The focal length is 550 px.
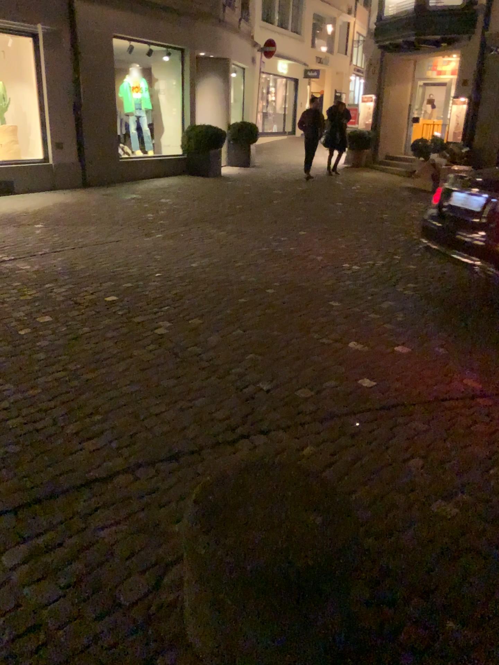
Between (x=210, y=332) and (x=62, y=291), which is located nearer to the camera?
(x=210, y=332)

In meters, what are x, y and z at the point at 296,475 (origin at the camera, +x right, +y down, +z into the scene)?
(0.15, 0.46, 1.69)

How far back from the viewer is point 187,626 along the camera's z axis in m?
1.55

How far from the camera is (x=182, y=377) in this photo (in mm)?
3215

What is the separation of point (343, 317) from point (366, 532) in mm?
2410

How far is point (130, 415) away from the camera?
9.15ft

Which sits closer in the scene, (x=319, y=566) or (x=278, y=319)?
(x=319, y=566)

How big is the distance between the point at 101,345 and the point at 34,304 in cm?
101

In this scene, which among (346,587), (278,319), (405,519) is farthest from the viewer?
(278,319)

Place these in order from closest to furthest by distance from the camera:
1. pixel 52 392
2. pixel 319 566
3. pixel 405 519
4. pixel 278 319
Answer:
pixel 319 566 < pixel 405 519 < pixel 52 392 < pixel 278 319

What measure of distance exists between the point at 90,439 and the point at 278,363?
4.25ft

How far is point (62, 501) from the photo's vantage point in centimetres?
216

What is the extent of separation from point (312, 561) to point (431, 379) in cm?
216

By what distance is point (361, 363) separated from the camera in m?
3.48

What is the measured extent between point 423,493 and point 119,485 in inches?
49.3

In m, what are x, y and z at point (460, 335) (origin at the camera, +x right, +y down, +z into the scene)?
(1.53, 0.07, 3.97)

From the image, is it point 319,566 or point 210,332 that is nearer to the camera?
point 319,566

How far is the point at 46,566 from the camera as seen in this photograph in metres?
1.84

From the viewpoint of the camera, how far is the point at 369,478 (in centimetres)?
236

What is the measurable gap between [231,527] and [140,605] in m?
0.50

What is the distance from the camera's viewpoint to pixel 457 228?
4.50 meters

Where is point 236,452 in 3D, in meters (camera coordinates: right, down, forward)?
(-0.06, 0.59, 2.54)

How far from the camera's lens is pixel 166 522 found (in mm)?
2068
